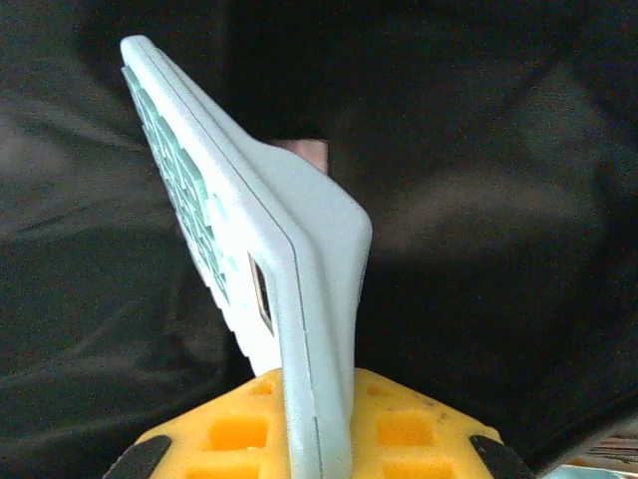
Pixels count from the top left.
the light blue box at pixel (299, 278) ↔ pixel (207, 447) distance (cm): 3.2
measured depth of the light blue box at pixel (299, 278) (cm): 6.8
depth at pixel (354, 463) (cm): 5.9
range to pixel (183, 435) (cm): 6.5
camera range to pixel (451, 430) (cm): 6.6
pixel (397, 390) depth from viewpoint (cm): 7.9
